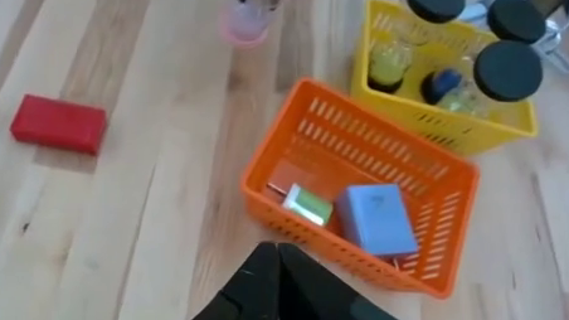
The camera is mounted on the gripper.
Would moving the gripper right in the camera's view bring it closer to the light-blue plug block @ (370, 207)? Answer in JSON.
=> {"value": "yes"}
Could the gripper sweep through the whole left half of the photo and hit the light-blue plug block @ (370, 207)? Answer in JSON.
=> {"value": "no"}
